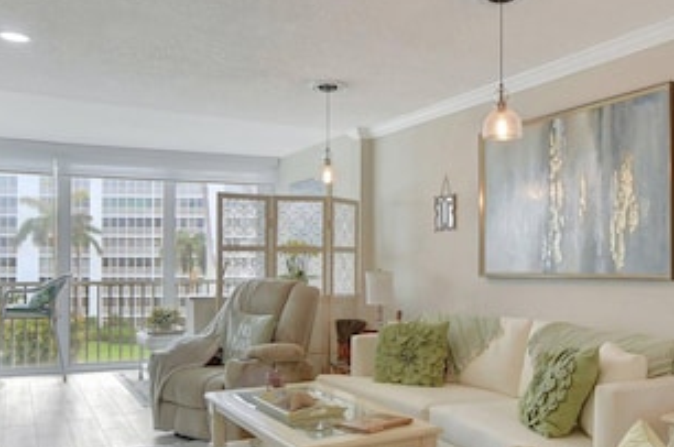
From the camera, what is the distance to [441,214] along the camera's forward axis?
17.1 feet

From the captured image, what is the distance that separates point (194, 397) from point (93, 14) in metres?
2.43

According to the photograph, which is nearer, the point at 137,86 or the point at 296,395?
the point at 296,395

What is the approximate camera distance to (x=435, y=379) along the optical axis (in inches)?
159

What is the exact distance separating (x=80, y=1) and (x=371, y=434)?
2.48 metres

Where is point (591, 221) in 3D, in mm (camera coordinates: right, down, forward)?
(1505, -11, 3752)

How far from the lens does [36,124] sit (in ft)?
21.7

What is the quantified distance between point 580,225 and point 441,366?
4.02ft

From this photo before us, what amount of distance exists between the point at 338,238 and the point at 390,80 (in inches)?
79.0

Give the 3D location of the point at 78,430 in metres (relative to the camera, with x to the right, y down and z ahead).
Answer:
(-1.82, 1.49, 4.83)

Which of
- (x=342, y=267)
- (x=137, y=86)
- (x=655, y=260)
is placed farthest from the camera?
(x=342, y=267)

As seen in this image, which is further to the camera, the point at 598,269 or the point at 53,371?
the point at 53,371

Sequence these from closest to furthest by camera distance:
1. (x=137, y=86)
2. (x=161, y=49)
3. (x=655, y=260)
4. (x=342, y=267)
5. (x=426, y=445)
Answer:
(x=426, y=445)
(x=655, y=260)
(x=161, y=49)
(x=137, y=86)
(x=342, y=267)

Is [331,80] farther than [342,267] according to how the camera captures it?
No

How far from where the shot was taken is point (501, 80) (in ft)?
13.4

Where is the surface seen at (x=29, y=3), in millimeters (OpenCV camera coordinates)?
(-1473, -1062, 3446)

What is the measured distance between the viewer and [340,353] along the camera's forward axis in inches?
217

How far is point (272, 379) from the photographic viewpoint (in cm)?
369

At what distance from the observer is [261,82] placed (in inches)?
189

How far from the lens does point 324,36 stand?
377 centimetres

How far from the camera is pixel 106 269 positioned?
7.75m

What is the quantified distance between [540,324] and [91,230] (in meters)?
5.47

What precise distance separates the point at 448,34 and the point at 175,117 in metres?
3.24
